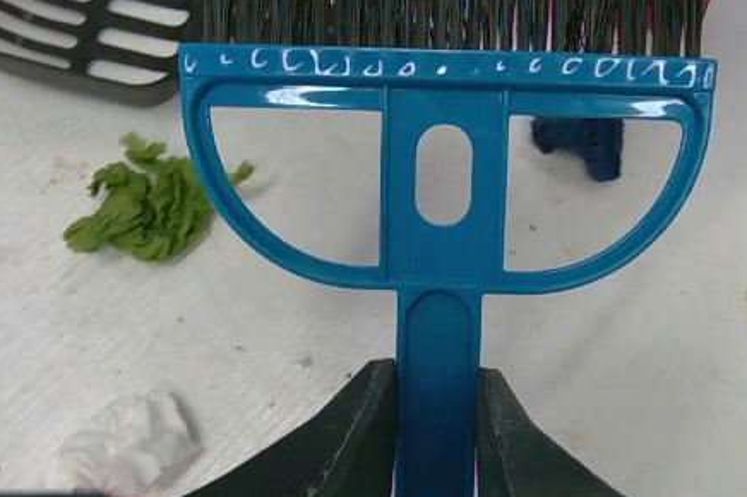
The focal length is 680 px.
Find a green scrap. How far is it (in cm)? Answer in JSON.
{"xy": [155, 215], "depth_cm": 26.4}
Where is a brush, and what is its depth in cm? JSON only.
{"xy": [463, 5], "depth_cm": 13.2}
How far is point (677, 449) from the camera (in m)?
0.270
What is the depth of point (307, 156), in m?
0.285
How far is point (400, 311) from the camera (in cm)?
14.1
